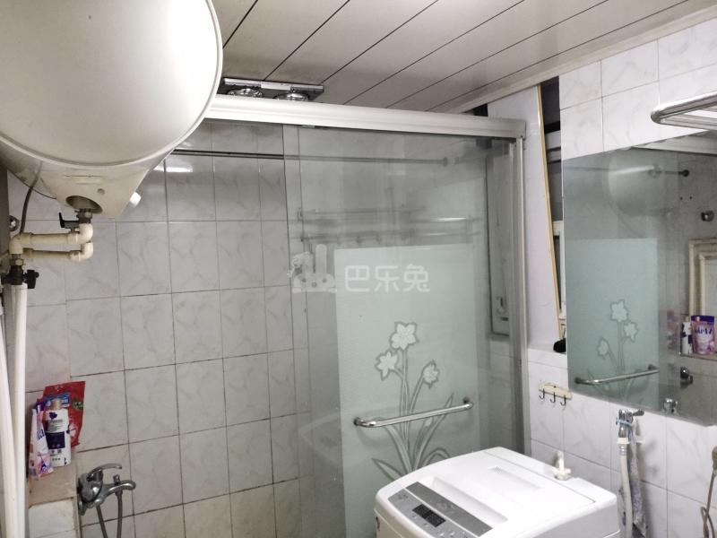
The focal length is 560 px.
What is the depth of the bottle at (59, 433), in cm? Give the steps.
Edge pixels: (54, 398), (60, 467)
True size ≈ 25.5 cm
Size in the image = sqrt((60 - 54)^2 + (467 - 398)^2) = 69 px
Depth = focal length * true size / size in the image = 560 * 25.5 / 69 = 207.0 cm
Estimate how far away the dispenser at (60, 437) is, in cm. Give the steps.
Edge pixels: (55, 398), (60, 467)
True size ≈ 25.5 cm
Size in the image = sqrt((60 - 55)^2 + (467 - 398)^2) = 69 px
Depth = focal length * true size / size in the image = 560 * 25.5 / 69 = 207.0 cm
